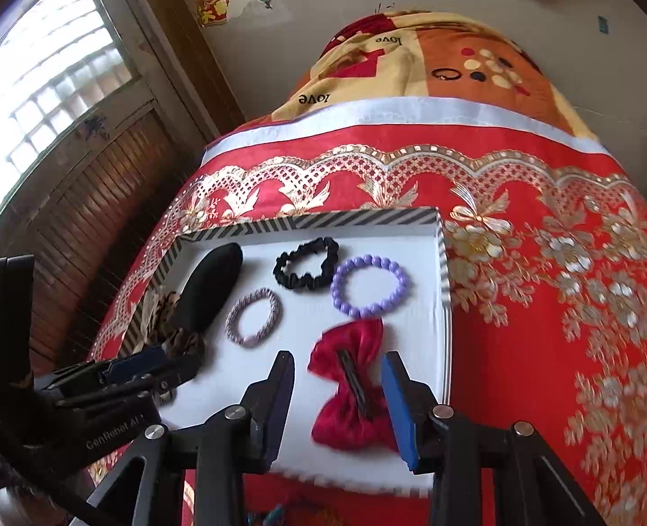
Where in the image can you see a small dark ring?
(447, 75)

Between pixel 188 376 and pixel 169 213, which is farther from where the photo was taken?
pixel 169 213

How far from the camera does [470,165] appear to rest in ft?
0.907

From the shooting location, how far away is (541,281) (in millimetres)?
190

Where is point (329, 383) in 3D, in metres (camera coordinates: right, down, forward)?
(0.004, 0.091, 0.194)

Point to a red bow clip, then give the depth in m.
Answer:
(353, 384), 0.169 m

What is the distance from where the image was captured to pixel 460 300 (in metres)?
0.207

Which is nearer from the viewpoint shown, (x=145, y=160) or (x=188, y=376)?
(x=188, y=376)

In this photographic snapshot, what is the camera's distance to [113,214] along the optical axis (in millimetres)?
475

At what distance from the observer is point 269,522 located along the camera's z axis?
0.400ft

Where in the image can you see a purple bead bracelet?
[336, 290]

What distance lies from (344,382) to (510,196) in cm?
26.0

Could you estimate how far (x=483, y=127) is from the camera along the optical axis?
27.5 centimetres

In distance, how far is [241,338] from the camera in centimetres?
24.5

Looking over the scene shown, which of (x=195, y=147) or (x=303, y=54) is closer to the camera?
(x=303, y=54)

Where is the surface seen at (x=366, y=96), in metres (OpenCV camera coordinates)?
(0.059, -0.247, 0.351)

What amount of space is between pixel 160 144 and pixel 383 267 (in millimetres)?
638

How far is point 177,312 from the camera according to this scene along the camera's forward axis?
257 mm

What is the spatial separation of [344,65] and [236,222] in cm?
34.4

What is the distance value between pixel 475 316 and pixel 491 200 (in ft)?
0.472
